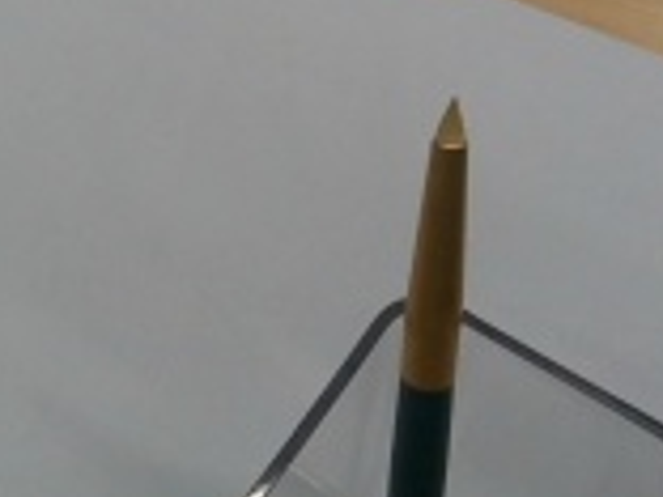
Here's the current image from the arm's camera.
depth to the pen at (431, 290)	122 mm
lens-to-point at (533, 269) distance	259 mm
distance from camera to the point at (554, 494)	156 mm
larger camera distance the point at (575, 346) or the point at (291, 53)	the point at (291, 53)
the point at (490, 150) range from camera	278 mm
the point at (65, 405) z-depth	230 mm
